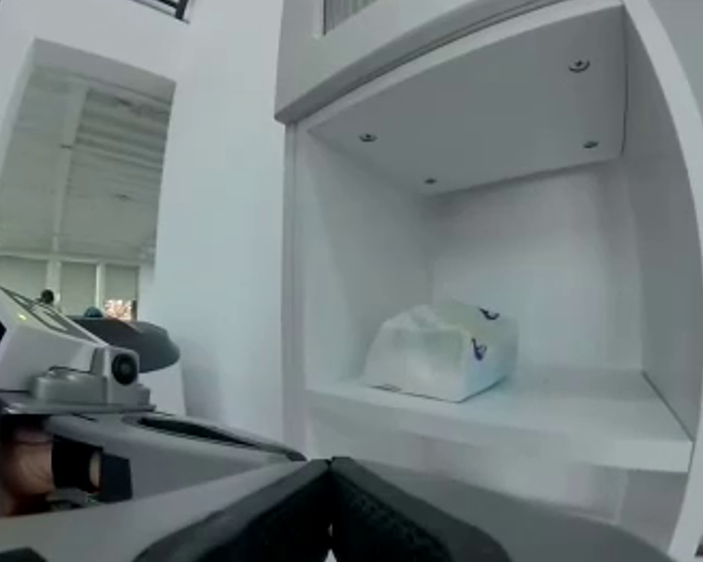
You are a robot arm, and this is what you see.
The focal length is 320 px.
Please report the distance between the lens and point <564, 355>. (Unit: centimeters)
Roughly 33.6cm
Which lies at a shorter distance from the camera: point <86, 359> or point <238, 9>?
Point <86, 359>
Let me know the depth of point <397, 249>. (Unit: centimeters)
Roughly 38.8cm
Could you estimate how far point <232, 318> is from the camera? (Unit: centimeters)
Roughly 84.1cm
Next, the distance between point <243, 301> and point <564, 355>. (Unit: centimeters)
Roughly 71.0cm
